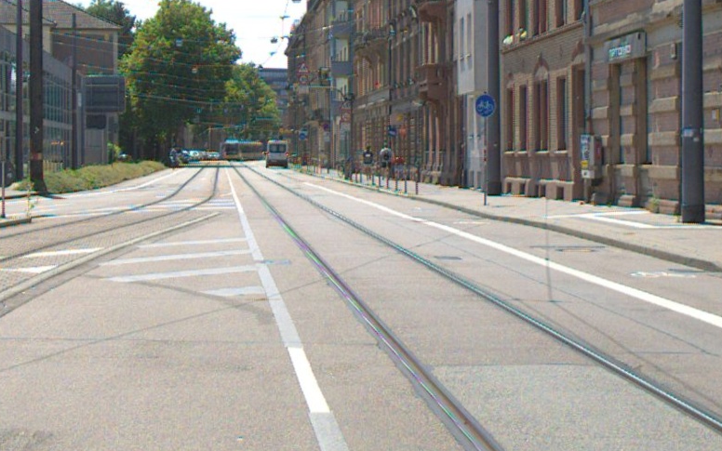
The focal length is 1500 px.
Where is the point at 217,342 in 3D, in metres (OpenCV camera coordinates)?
(-1.15, 0.89, 12.00)

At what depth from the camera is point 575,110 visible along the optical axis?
1611 inches

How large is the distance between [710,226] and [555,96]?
16602mm

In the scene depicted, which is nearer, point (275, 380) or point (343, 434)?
point (343, 434)

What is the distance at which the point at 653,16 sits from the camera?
1263 inches

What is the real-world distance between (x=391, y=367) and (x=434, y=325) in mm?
2593

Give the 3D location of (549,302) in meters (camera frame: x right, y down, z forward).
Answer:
(1.92, 0.74, 15.51)

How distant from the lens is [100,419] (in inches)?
337

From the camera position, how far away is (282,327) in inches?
516

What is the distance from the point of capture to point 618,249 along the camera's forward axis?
24.3 m

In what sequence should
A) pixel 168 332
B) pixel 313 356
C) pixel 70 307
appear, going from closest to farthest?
1. pixel 313 356
2. pixel 168 332
3. pixel 70 307

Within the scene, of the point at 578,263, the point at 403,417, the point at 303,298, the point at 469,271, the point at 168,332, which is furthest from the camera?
the point at 578,263

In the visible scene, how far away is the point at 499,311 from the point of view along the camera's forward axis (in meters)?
14.6

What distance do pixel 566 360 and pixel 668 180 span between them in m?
21.5

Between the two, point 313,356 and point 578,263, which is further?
point 578,263

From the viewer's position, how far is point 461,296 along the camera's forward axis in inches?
634

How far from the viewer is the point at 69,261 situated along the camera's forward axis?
67.4 feet

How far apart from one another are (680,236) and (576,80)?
16258 mm

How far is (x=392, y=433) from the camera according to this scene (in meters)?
8.39

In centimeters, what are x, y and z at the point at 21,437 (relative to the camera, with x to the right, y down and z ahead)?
(-183, 109, 806)

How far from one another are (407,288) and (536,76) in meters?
29.2

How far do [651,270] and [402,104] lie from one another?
193ft

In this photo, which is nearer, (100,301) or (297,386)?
(297,386)
